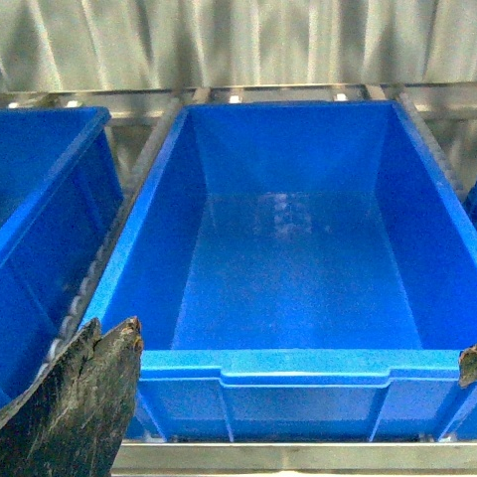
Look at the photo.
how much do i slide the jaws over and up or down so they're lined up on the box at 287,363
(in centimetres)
To center the box at 287,363 on the tool axis, the gripper moves 0.1 centimetres to the left and 15.6 centimetres down.
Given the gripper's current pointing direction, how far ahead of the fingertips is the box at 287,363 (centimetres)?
The forward offset of the box at 287,363 from the gripper's fingertips along the gripper's pointing direction is 13.6 centimetres.
